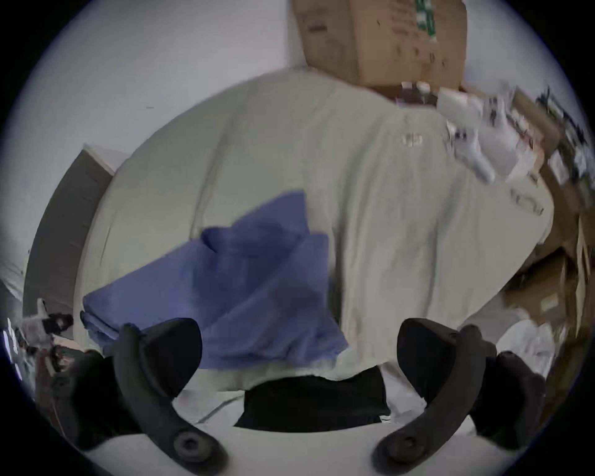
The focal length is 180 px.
Prompt: Please tell me the depth of the point at (183, 144) as seen from the camera. Reply in plain English.
Response: Roughly 0.440 m.

Prompt: How far is the point at (188, 130) from me, looking through this camera? Reply in plain English.
Response: 0.499 m from the camera.

Prompt: Is the point at (376, 184) less than 0.13 m from the camera? Return a boolean.
Response: false

Prompt: Need depth of the point at (349, 176) from the camera. Reply in plain English.
Response: The camera is 0.246 m from the point at (349, 176).

Prompt: For this image, determine the depth of the point at (328, 252). Reply in plain English.
Response: Around 0.208 m.

